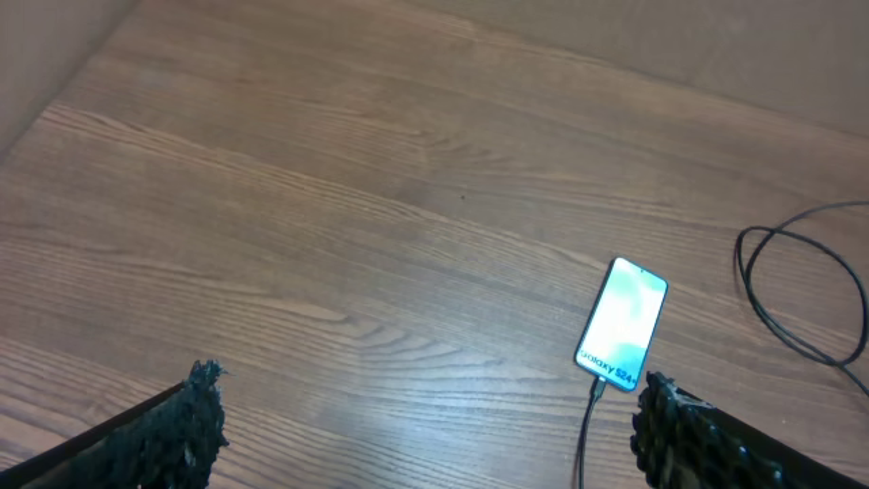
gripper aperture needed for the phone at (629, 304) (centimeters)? Around 7.6 centimeters.
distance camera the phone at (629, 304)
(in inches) Around 21.7 inches.
